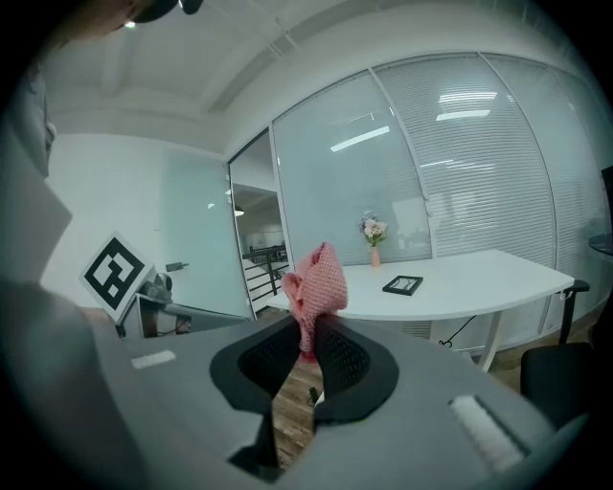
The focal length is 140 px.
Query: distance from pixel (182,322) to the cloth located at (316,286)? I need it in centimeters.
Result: Somewhere around 13.4 centimeters.
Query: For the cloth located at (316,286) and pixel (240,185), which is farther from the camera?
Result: Pixel (240,185) sits farther back.
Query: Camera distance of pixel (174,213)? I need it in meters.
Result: Looks like 1.260 meters.
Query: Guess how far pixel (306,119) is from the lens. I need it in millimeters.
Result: I'd say 1073 millimeters.
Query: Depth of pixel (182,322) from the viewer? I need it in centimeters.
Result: Depth: 10.1 centimeters.
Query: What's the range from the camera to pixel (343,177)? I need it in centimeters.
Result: It's roughly 97.8 centimeters from the lens.
